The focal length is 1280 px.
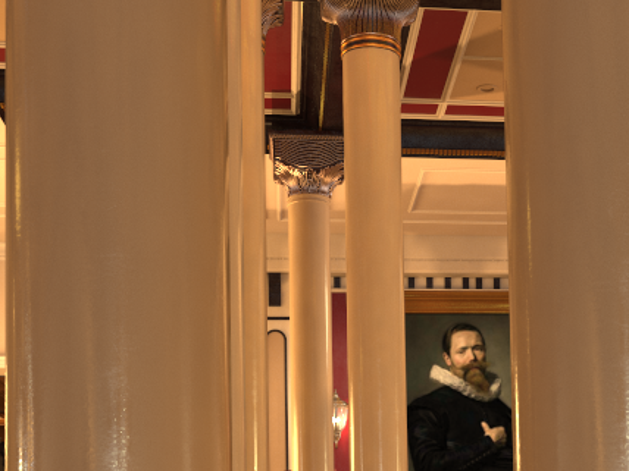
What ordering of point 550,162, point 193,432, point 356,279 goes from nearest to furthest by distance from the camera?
point 193,432
point 550,162
point 356,279

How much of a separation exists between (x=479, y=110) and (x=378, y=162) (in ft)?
12.5

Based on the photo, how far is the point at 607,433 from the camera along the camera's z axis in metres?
2.01

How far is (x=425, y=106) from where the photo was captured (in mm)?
11579

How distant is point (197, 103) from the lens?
2.19 metres

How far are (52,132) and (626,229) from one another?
91 cm

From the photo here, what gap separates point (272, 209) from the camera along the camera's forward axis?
1497 cm

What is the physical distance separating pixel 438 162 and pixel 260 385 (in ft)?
22.3

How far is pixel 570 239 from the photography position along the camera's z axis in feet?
6.95

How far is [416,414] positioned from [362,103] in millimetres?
8205

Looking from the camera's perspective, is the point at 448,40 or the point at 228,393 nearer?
the point at 228,393

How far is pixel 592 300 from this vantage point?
2.07 metres

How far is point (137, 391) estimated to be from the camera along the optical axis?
201cm

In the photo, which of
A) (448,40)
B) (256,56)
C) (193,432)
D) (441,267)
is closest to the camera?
(193,432)

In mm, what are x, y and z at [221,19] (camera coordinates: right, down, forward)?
(-150, -347, 2301)

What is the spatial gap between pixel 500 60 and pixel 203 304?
28.8ft

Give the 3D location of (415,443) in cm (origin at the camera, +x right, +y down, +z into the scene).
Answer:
(122, 252, 1564)

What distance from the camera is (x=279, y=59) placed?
35.1ft

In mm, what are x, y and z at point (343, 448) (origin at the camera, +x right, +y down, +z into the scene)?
(344, 2565, 15631)

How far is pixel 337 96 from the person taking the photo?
34.7 feet

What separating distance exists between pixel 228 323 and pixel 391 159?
5.94 m

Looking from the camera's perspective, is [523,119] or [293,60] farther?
[293,60]

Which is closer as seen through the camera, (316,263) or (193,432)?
(193,432)
